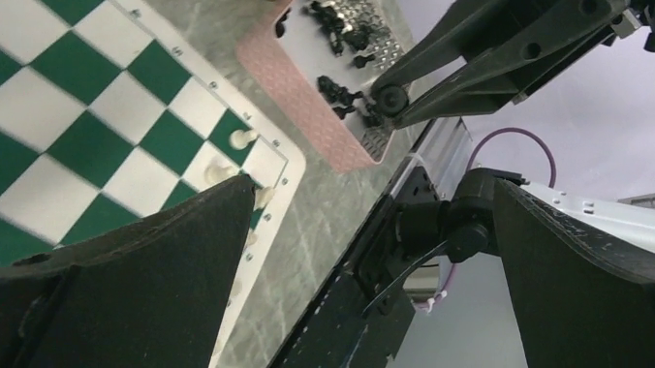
[request] In a straight line, how far is the board at column 119, row 126 from the fingertips?
a. 124 mm
b. 212 mm
[reply] b. 212 mm
